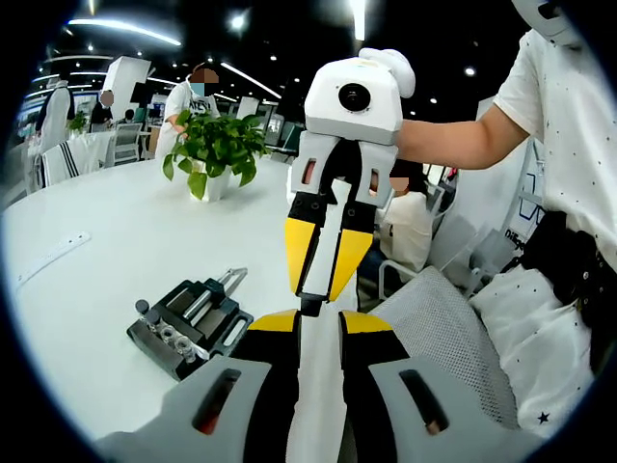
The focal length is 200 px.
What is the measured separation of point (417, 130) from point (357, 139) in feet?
0.424

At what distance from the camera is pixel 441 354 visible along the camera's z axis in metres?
0.176

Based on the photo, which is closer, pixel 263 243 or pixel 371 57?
pixel 371 57

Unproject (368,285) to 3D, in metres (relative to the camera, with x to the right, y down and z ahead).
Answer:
(0.305, 0.353, 1.135)

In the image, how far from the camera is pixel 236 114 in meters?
4.890

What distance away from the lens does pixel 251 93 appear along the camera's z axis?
4.718m

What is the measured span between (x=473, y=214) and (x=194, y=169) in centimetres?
273.2

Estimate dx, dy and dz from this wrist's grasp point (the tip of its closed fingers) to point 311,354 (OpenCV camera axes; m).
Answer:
(-0.010, 0.126, 0.134)

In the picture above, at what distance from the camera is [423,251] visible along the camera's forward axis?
1.047m

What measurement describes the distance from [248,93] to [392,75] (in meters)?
6.161

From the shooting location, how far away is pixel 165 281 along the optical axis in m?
0.268

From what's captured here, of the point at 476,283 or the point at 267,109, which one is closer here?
the point at 476,283

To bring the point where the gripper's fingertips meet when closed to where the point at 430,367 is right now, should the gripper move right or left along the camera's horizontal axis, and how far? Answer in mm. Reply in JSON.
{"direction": "right", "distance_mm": 36}

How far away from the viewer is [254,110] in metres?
4.932

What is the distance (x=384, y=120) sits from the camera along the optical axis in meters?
0.131

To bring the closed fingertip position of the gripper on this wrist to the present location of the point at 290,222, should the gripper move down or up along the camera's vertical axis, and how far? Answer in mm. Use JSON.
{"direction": "up", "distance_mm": 60}

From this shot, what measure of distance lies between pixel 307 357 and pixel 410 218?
34.34 inches

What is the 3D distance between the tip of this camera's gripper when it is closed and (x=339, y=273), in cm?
3.1

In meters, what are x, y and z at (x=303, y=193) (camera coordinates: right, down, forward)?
(-0.009, -0.022, 0.144)

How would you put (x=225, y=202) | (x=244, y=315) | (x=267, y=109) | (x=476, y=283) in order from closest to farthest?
(x=244, y=315)
(x=225, y=202)
(x=476, y=283)
(x=267, y=109)

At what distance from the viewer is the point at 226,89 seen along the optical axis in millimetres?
4524

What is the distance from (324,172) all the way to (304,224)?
0.152 feet

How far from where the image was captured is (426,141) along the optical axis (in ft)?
0.744

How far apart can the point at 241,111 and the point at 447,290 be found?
613.6 centimetres

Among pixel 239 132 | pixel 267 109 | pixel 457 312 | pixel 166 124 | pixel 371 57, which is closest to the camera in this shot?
pixel 371 57

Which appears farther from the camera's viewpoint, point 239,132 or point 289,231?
point 239,132

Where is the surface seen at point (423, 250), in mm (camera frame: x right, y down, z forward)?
(607, 145, 1043)
